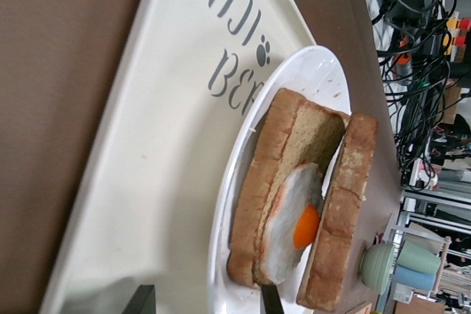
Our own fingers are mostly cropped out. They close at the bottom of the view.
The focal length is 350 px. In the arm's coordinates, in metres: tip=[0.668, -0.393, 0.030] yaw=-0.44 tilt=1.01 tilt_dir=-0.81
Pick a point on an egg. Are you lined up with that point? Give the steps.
Egg: pixel (292, 225)
Where the gripper would land if it went straight down: (154, 276)
Error right in the image ≈ 0.095 m
Error up in the image ≈ -0.006 m (measured in the arm's xy plane; from this camera angle, the point appears above the landing spot)
Image right, in the arm's axes = (cos(yaw), sin(yaw)) = (cos(-0.44), sin(-0.44)) = (0.905, -0.426)
Image up, in the arm's axes = (-sin(yaw), cos(yaw)) = (0.426, 0.905)
Move = error right × image right + error up × image up = 0.095 × (0.905, -0.426) + (-0.006) × (0.426, 0.905) = (0.083, -0.046) m
Goal = tip + move = (0.668, -0.393) + (0.083, -0.046) = (0.751, -0.439) m
Distance to move = √(0.083² + (-0.046)²) = 0.095 m
Lined up (within 0.02 m)? 0.095 ≥ 0.02, so no
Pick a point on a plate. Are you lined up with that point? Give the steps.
Plate: pixel (313, 73)
Where the gripper would land if it went straight down: (154, 276)
Error right in the image ≈ 0.147 m
Error up in the image ≈ 0.090 m
Image right, in the arm's axes = (cos(yaw), sin(yaw)) = (cos(-0.44), sin(-0.44)) = (0.905, -0.426)
Image up, in the arm's axes = (-sin(yaw), cos(yaw)) = (0.426, 0.905)
Move = error right × image right + error up × image up = 0.147 × (0.905, -0.426) + 0.090 × (0.426, 0.905) = (0.171, 0.019) m
Goal = tip + move = (0.668, -0.393) + (0.171, 0.019) = (0.839, -0.374) m
Distance to move = √(0.171² + 0.019²) = 0.172 m
Lined up (within 0.02 m)? 0.172 ≥ 0.02, so no
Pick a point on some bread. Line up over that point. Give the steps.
Bread: pixel (321, 283)
Where the gripper would land if it went straight down: (154, 276)
Error right in the image ≈ 0.057 m
Error up in the image ≈ -0.012 m
Image right, in the arm's axes = (cos(yaw), sin(yaw)) = (cos(-0.44), sin(-0.44)) = (0.905, -0.426)
Image up, in the arm's axes = (-sin(yaw), cos(yaw)) = (0.426, 0.905)
Move = error right × image right + error up × image up = 0.057 × (0.905, -0.426) + (-0.012) × (0.426, 0.905) = (0.046, -0.035) m
Goal = tip + move = (0.668, -0.393) + (0.046, -0.035) = (0.714, -0.428) m
Distance to move = √(0.046² + (-0.035)²) = 0.058 m
Lined up before the move (within 0.02 m)? 0.058 ≥ 0.02, so no
